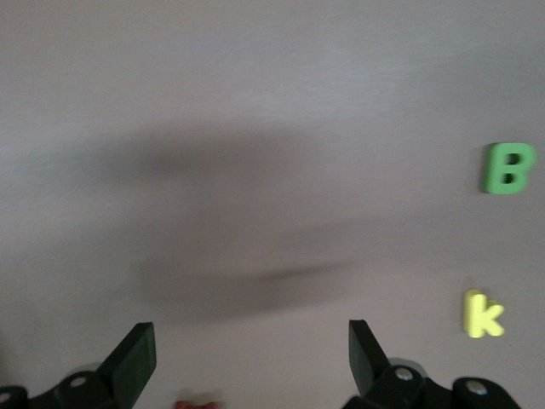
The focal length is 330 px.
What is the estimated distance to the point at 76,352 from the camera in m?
0.229

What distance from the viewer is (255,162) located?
0.656 feet

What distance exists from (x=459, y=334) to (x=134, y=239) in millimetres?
232

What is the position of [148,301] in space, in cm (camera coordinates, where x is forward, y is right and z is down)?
(22.0, -8.4, 6.4)

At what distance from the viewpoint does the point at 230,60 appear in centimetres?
18.6

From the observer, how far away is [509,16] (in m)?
0.183

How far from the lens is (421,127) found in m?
0.197

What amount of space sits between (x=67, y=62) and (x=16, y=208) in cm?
9.6

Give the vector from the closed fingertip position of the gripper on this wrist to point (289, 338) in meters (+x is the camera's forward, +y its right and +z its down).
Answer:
(0.066, 0.021, 0.033)

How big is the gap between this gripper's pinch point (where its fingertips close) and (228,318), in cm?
6.6

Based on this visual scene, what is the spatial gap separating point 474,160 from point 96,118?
0.230 metres

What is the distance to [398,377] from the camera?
102 mm

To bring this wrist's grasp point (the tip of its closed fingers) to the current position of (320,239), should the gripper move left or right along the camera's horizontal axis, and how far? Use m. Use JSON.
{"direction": "right", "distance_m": 0.041}

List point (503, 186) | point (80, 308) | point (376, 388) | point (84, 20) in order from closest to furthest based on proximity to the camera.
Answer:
point (376, 388), point (84, 20), point (503, 186), point (80, 308)

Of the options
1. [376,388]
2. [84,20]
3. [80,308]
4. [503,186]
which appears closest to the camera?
[376,388]

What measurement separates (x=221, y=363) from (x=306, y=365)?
0.198 feet

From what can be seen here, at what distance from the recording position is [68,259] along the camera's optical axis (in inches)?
8.36

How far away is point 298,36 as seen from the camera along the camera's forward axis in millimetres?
183

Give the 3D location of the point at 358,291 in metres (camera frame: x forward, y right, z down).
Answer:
(0.222, 0.057, 0.058)

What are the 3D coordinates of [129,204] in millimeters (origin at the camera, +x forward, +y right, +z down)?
(204, -90, -1)

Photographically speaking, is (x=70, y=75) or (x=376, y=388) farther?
(x=70, y=75)

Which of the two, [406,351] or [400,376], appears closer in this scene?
[400,376]

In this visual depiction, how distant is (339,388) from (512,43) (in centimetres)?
25.0

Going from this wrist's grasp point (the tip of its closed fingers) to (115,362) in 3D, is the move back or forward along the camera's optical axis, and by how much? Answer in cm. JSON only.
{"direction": "back", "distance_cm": 4.9}

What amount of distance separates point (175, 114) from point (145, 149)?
2.8 cm

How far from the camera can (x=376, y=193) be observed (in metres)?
0.206

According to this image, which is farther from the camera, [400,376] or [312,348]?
[312,348]
